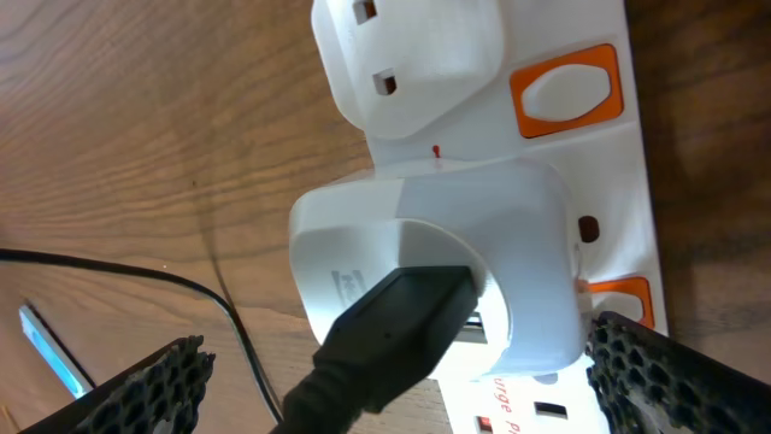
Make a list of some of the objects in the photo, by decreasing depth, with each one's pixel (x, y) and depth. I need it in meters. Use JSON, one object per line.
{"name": "light blue device", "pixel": [35, 329], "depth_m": 0.456}
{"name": "white plug adapter", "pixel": [393, 68], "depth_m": 0.097}
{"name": "white power strip", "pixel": [433, 87], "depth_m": 0.093}
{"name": "white plug adapter", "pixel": [512, 222], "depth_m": 0.068}
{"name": "black power plug", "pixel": [394, 335], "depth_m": 0.053}

